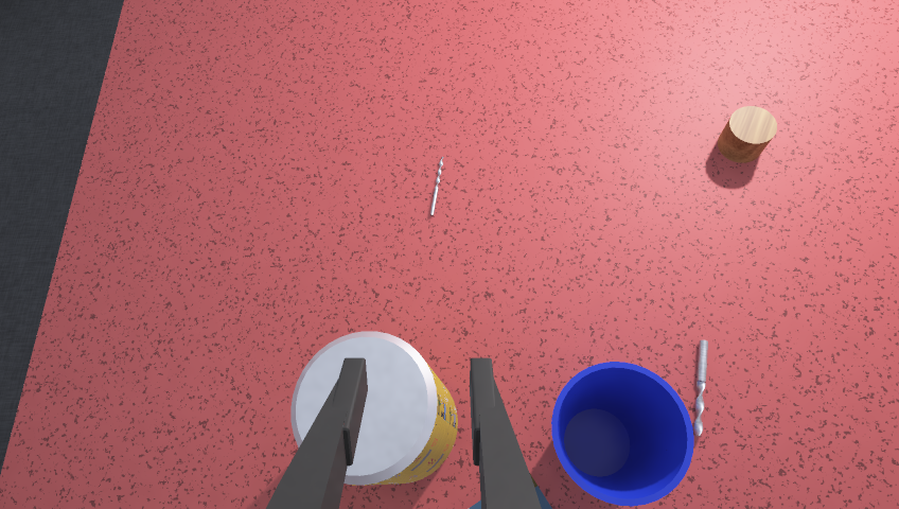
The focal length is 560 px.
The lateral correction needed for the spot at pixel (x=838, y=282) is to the right.
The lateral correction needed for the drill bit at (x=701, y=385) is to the right.
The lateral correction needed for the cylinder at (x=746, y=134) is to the right.
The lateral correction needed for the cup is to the right.
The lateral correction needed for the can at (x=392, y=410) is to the left.
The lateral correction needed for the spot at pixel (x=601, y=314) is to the right.
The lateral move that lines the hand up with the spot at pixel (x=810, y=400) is 23.7cm to the right.
